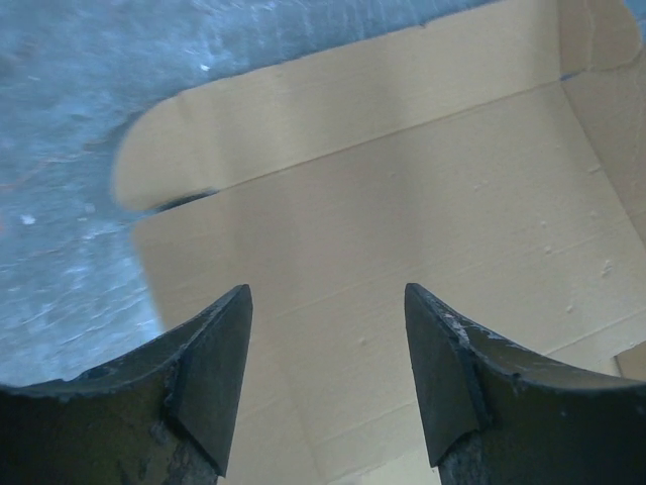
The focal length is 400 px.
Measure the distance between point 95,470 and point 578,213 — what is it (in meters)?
0.328

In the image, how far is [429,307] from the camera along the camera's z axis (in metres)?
0.115

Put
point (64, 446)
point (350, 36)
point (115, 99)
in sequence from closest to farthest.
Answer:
point (64, 446), point (115, 99), point (350, 36)

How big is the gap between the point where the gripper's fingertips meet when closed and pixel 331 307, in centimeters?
11.6

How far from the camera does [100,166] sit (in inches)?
8.93

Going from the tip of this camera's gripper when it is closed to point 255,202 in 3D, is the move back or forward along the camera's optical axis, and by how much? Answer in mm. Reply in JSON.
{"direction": "forward", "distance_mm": 97}

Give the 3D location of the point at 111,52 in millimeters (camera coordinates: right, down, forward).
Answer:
(-124, -108, 222)

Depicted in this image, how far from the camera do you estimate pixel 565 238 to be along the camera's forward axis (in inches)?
11.48

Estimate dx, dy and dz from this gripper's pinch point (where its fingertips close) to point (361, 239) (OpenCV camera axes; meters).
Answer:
(0.024, -0.020, 0.113)

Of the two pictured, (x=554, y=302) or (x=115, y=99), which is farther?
(x=554, y=302)

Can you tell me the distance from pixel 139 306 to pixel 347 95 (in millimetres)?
184

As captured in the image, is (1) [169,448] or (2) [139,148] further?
(2) [139,148]

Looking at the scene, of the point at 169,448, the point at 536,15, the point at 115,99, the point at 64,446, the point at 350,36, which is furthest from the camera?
the point at 536,15

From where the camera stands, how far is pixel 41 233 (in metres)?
0.224

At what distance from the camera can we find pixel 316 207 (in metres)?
0.254

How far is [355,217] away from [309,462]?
0.172m

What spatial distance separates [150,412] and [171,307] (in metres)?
0.189

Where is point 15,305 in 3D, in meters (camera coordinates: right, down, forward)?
(-0.182, 0.037, 0.226)

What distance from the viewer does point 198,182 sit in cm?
23.8

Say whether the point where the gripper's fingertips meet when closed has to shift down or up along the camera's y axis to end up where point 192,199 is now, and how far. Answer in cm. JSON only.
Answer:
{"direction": "up", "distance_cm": 4.5}

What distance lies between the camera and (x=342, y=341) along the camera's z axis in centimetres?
26.6

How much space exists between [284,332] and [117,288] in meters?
0.105

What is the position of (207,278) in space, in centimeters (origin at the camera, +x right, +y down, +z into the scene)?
(-7.6, 2.3, 24.5)

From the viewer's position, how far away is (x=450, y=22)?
0.259 meters

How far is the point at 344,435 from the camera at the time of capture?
0.275 m

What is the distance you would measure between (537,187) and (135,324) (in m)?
0.288
